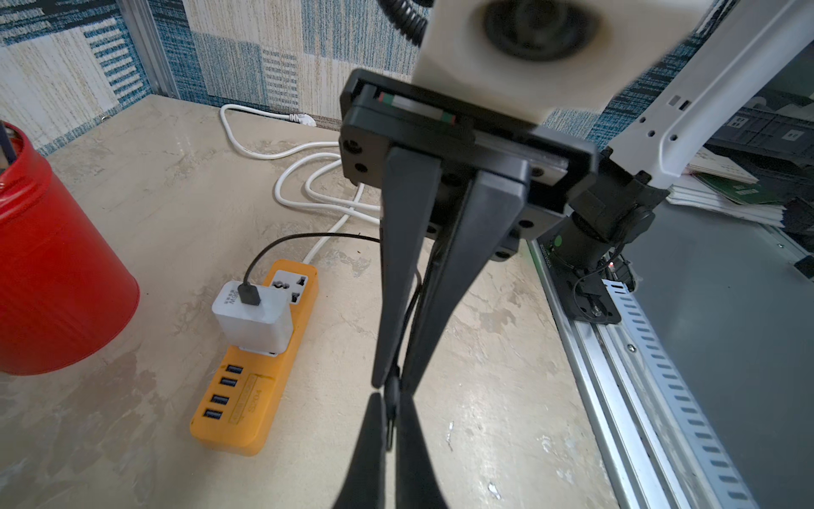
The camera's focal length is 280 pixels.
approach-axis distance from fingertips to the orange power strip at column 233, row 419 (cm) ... 7.1
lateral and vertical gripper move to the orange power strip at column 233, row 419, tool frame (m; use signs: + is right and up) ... (-0.118, -0.113)
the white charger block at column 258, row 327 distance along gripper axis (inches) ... 4.1
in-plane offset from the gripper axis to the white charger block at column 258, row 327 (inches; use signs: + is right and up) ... (-4.0, -2.4)
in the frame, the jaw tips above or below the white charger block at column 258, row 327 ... below
